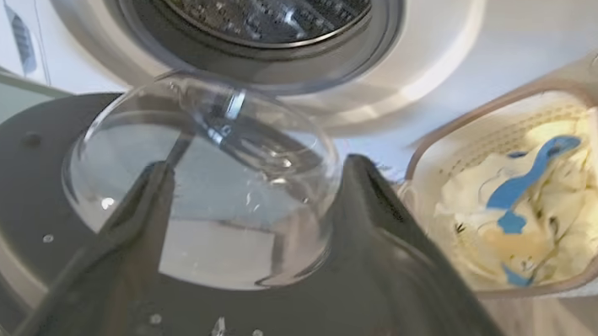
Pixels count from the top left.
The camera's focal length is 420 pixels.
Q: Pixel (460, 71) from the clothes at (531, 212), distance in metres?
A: Approximately 0.181 m.
